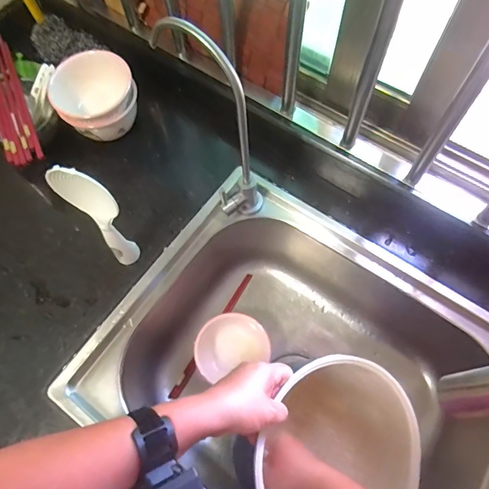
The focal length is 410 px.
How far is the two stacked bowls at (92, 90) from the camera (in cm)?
59.2
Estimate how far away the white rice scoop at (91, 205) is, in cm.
46.8
